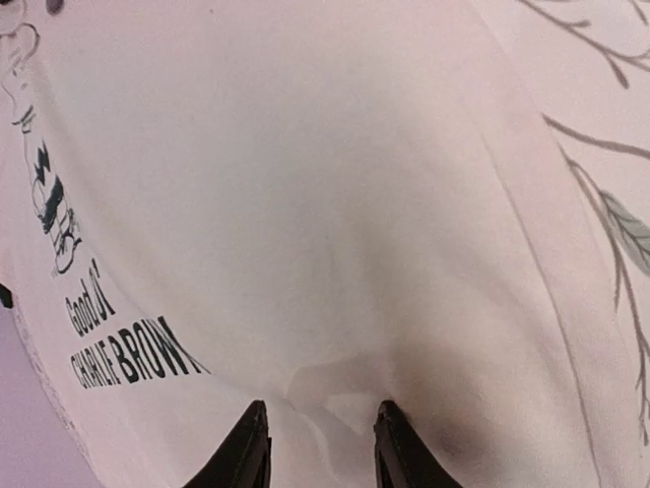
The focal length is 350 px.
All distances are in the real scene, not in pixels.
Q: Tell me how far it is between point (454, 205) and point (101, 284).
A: 6.9 inches
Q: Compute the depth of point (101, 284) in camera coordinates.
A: 6.3 inches
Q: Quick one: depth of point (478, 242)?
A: 2.8 inches
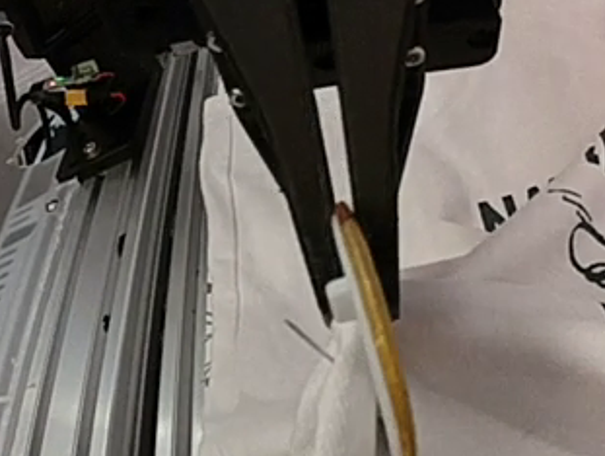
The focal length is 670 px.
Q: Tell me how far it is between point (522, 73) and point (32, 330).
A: 11.3 inches
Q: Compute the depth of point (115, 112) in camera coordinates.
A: 18.2 inches
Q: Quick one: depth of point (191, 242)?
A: 13.1 inches
